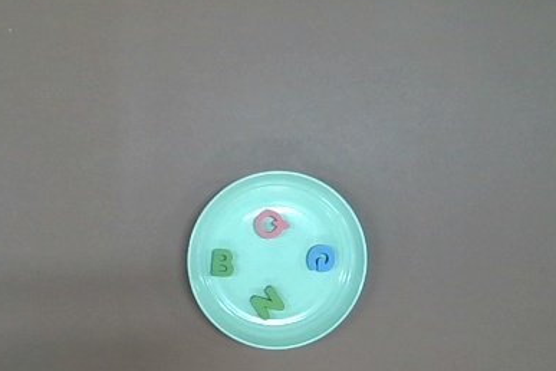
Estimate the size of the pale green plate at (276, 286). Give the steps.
Physical span ~ 19.7 cm
Edges: (214, 323), (340, 197)
Span in the image = sqrt((340 - 214)**2 + (323 - 197)**2) = 178 px
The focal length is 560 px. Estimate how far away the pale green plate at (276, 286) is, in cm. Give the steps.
Distance = focal length * physical span / span in the image = 560 * 19.7 / 178 = 62.0 cm
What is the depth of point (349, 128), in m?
0.62
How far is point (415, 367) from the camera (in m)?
0.65
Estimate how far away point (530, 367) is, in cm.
65.2
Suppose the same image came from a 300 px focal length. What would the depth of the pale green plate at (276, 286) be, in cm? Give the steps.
Distance = focal length * physical span / span in the image = 300 * 19.7 / 178 = 33.2 cm
